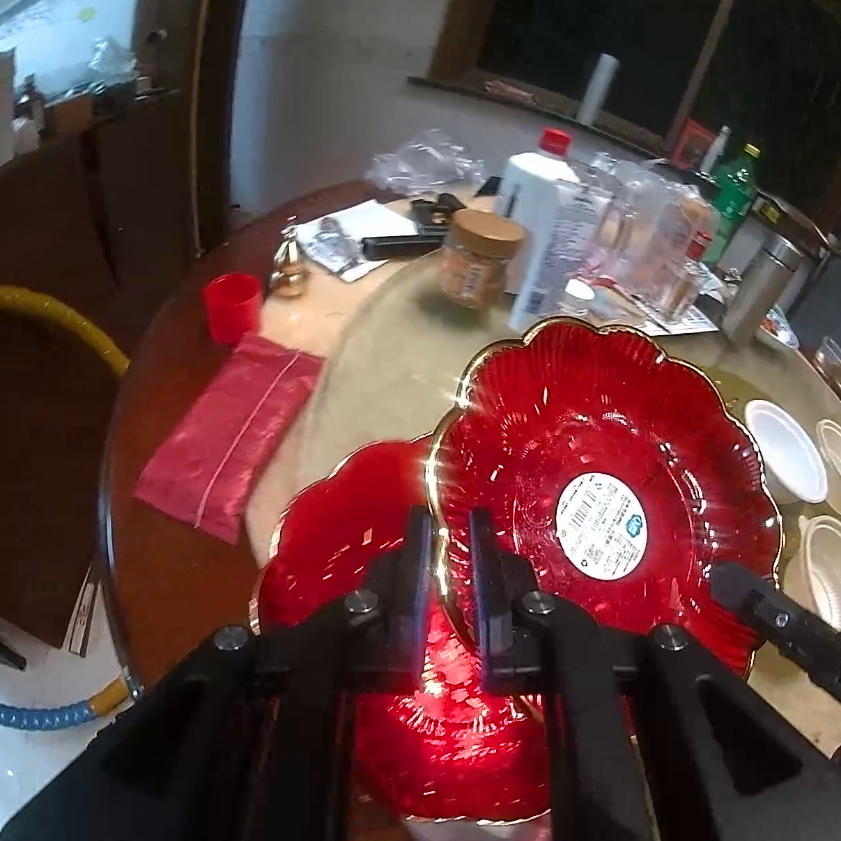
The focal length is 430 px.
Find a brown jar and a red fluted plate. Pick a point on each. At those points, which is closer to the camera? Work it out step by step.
Brown jar: at (483, 242), depth ≈ 35.7 cm
Red fluted plate: at (612, 468), depth ≈ 16.6 cm
Depths: 16.6 < 35.7
Closer: red fluted plate
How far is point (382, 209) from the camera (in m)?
0.560
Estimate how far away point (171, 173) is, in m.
0.967
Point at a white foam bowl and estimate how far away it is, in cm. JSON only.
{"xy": [793, 462], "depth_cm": 35.5}
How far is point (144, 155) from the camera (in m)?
0.800
